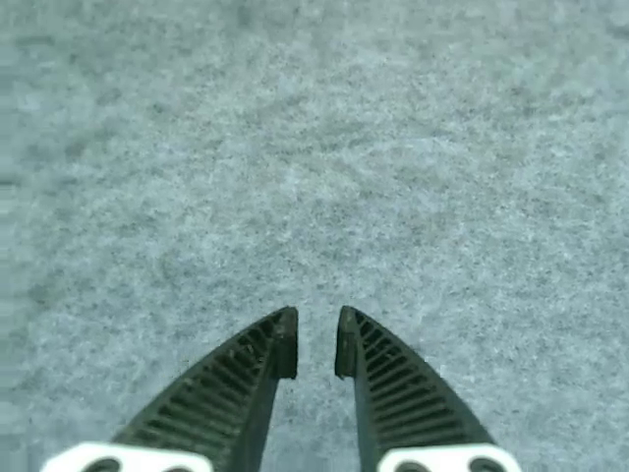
At what distance from the camera does the spot at pixel (528, 212) appear? Round it.
It's roughly 0.16 m from the lens.

Next, the distance between the spot at pixel (528, 212) and the spot at pixel (30, 114). Round it.
I'd say 0.19 m.

The spot at pixel (390, 403) is how far from the spot at pixel (265, 243)? Round it.
It comes to 0.08 m.

depth from camera for the spot at pixel (611, 312)
Round it.
0.16 m or so.

If I drew a straight line from the spot at pixel (611, 422) to the spot at pixel (611, 312), how long would it be? Round it.
~0.04 m

am i right that the spot at pixel (390, 403) is further from camera than the spot at pixel (30, 114)
(Y/N)
N.

Distance of the spot at pixel (512, 393) from the lens? Round it.
0.15 m.

How far is the spot at pixel (611, 422) from me, looking through this camera? Round it.
0.15 m from the camera.

